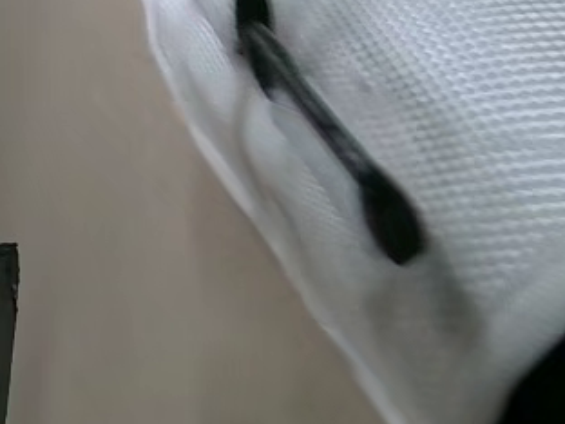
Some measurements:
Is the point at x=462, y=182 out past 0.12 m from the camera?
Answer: nope
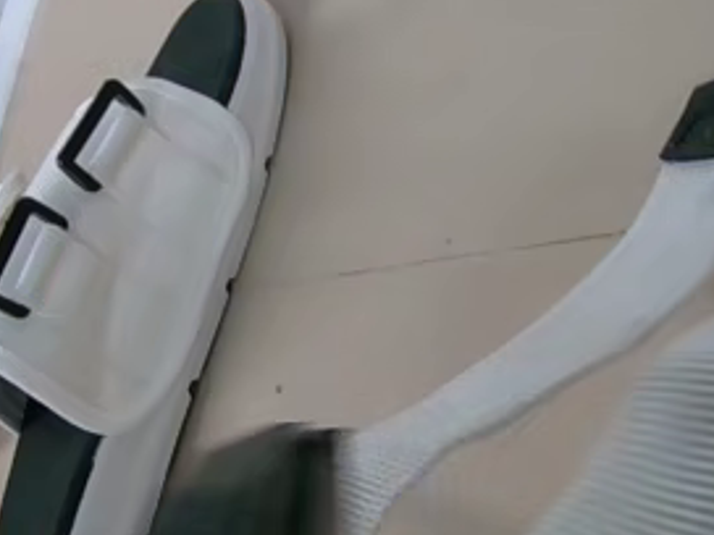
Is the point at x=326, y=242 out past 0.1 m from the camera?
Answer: yep
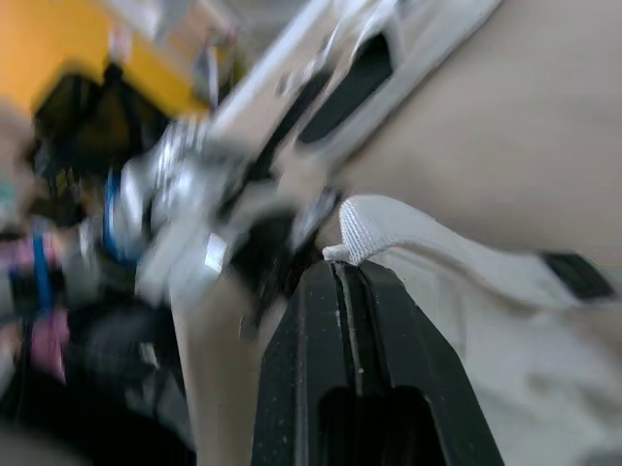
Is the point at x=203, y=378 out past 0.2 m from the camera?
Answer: yep
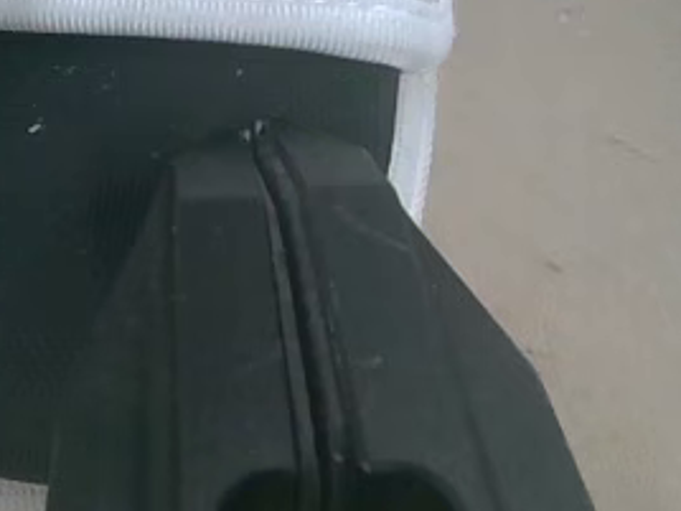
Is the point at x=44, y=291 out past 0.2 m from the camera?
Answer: nope
